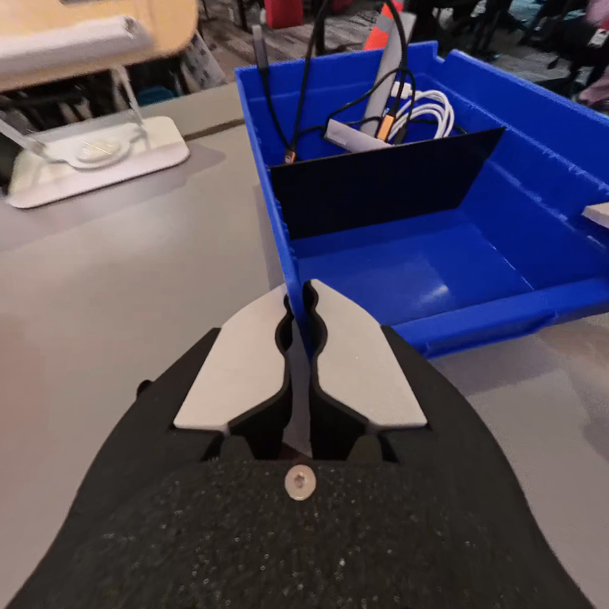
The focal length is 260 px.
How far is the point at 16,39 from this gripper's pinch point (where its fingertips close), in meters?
0.32

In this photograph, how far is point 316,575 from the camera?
0.127 feet

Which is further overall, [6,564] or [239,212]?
[239,212]

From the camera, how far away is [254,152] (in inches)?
6.87

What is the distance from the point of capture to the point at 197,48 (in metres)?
1.66

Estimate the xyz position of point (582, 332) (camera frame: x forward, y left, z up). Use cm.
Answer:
(19.4, -21.1, -2.1)

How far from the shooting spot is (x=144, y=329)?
0.708 feet

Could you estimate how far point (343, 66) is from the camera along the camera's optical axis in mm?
261

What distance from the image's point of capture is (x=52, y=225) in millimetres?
295

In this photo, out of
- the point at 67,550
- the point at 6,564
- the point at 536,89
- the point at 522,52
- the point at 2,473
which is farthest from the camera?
the point at 522,52

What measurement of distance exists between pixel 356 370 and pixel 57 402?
9.04 inches

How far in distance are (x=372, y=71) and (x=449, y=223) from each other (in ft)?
0.59

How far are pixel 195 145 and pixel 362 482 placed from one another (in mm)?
462

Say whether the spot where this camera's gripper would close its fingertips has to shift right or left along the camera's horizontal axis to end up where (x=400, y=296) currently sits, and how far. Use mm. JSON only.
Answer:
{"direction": "right", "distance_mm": 82}

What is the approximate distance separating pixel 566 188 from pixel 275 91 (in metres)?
0.27

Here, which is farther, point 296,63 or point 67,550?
point 296,63

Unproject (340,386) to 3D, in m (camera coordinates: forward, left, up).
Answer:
(0.072, -0.010, -0.023)

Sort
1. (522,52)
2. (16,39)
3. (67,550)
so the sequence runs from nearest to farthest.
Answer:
1. (67,550)
2. (16,39)
3. (522,52)

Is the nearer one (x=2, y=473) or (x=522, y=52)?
(x=2, y=473)

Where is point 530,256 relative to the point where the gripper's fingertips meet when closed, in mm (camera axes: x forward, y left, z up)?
(62, -183, 29)

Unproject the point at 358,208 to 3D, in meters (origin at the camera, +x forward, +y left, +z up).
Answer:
(0.236, -0.050, 0.089)

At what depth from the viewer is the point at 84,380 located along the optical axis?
194 mm

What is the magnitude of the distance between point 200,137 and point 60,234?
0.781ft

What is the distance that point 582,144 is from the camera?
0.543ft

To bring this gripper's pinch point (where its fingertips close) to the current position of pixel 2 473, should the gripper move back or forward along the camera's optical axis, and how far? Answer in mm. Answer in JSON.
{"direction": "forward", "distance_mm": 20}

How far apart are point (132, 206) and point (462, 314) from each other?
1.185 ft

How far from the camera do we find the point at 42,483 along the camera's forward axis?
15.9 cm
